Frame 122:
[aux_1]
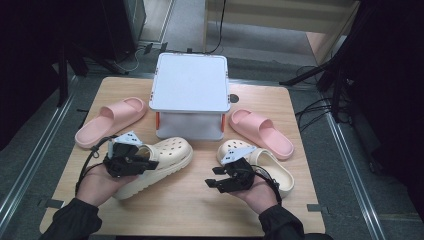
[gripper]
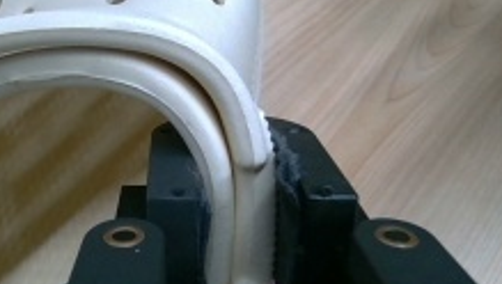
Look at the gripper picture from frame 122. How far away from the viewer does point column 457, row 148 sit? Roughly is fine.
~0.28 m.
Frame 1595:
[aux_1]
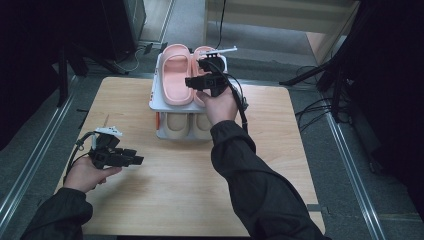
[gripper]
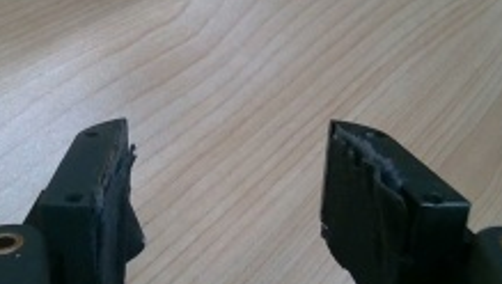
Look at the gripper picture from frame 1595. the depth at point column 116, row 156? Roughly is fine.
~0.09 m.
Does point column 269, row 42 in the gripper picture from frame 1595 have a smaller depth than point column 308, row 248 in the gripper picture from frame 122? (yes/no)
No.
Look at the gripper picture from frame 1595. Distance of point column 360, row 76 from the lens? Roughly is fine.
~0.23 m.
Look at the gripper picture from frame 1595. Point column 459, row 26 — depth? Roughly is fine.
~0.27 m.
